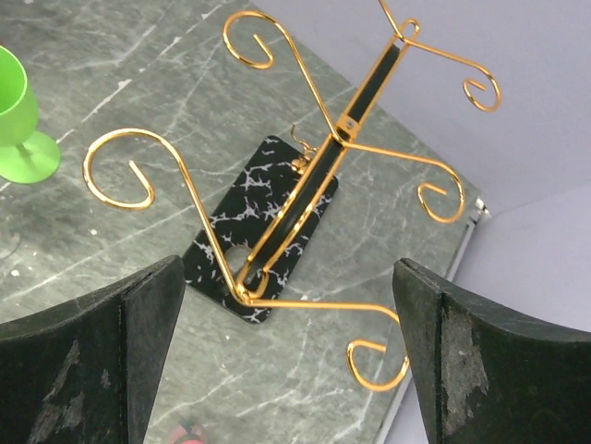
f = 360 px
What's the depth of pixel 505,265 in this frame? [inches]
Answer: 23.3 in
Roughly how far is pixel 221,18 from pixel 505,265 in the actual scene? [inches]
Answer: 25.0 in
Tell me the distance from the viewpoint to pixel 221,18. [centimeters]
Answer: 62.5 cm
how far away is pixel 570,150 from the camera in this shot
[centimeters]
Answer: 53.9 cm
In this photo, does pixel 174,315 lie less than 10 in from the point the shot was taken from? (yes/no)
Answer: Yes
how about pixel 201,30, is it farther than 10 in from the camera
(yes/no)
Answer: Yes
